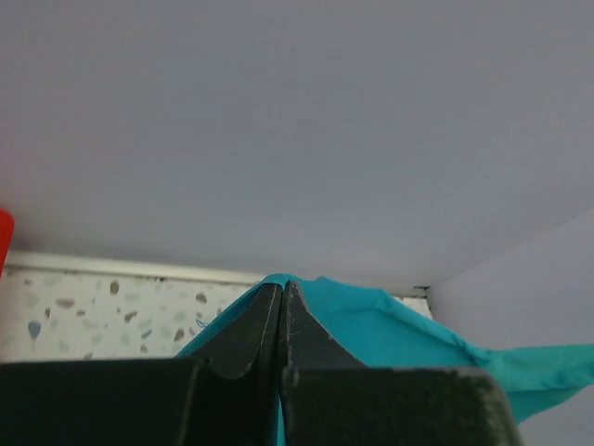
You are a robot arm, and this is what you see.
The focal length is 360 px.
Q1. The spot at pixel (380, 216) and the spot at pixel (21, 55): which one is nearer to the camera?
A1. the spot at pixel (21, 55)

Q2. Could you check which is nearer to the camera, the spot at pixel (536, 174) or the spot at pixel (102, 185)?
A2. the spot at pixel (102, 185)

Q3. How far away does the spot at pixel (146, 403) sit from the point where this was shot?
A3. around 3.1 cm

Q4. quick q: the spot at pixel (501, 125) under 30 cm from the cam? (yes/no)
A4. no

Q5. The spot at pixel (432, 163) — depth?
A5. around 46.4 cm

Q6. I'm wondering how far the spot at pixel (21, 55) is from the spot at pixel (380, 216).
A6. around 45.6 cm

